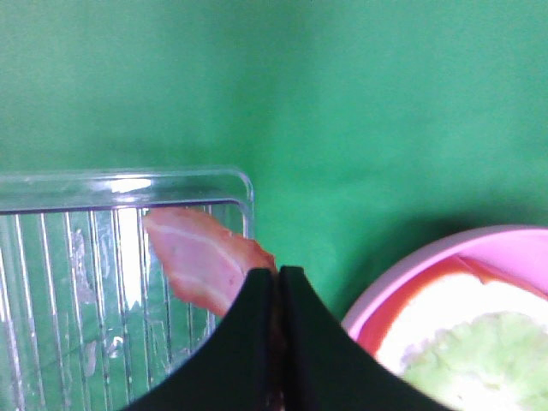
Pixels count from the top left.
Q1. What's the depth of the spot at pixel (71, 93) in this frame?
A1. Close to 19.2 cm.

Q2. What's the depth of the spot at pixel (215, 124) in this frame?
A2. Close to 20.7 cm.

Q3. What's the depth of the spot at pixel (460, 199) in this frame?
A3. Close to 23.9 cm.

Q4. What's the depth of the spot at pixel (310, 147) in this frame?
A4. Close to 21.8 cm.

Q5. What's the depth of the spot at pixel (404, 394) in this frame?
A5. Close to 6.2 cm.

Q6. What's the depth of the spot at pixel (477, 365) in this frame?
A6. Close to 23.0 cm.

